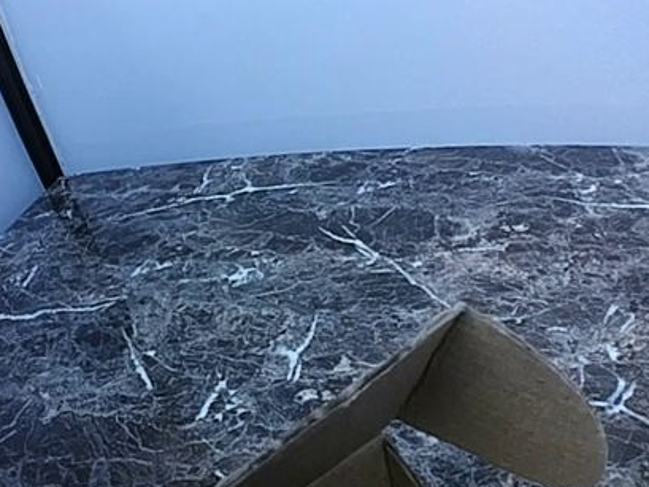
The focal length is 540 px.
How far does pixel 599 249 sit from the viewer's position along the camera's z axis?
1.456 ft

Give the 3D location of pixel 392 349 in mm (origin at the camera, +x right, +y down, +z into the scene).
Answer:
(51, 77, 392)

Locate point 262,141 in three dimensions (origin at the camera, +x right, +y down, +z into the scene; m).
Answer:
(-0.083, -0.138, 0.728)

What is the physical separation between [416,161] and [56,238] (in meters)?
0.448

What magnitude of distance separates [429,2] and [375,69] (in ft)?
0.352

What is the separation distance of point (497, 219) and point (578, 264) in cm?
9.5

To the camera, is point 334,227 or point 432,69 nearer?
point 334,227

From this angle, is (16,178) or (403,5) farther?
(16,178)

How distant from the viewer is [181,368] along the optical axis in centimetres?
40.8

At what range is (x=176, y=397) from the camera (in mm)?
384

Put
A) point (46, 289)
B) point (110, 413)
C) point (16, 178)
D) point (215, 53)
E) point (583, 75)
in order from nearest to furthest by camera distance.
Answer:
point (110, 413)
point (46, 289)
point (583, 75)
point (215, 53)
point (16, 178)

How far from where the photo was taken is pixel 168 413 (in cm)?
37.1

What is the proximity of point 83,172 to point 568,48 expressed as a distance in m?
0.733

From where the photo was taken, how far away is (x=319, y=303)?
44.6cm

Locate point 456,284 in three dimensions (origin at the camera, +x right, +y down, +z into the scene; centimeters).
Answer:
(10.9, 3.3, 43.9)

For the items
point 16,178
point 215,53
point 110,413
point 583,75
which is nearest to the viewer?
point 110,413

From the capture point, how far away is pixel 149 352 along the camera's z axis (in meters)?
0.426

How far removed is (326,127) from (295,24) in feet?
0.461

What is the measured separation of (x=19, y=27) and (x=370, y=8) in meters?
0.514

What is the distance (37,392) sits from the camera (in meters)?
0.404

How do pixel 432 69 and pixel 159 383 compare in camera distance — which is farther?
pixel 432 69

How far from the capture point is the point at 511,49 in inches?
23.20

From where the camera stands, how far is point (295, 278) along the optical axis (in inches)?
18.83
